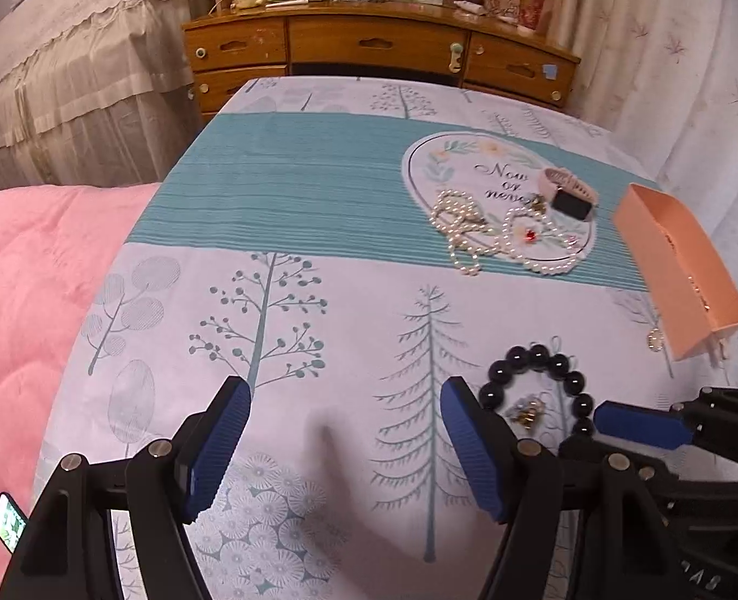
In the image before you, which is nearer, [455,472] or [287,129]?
[455,472]

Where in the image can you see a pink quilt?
[1, 299]

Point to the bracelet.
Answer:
[540,354]

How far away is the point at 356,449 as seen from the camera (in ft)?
0.522

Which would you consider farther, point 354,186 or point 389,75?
point 389,75

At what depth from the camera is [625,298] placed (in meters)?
0.227

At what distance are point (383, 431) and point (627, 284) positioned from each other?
25.1 centimetres

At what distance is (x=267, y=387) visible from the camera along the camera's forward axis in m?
0.175

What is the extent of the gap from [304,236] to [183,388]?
0.135m

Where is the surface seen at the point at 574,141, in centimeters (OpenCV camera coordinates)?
(30.9, -22.8, 38.7)

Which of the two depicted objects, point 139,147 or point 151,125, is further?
point 139,147

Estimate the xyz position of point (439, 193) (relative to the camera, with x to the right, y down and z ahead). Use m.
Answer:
(0.062, -0.092, 0.276)

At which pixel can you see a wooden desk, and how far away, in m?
[377, 44], 0.725 m

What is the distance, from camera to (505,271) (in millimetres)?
231

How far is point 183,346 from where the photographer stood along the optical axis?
18.3cm

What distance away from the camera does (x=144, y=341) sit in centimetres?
18.1

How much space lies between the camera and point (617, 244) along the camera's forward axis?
0.264 metres

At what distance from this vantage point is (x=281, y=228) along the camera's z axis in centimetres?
24.2

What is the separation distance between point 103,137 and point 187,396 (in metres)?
1.280

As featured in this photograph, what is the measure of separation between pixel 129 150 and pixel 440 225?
1.235 metres
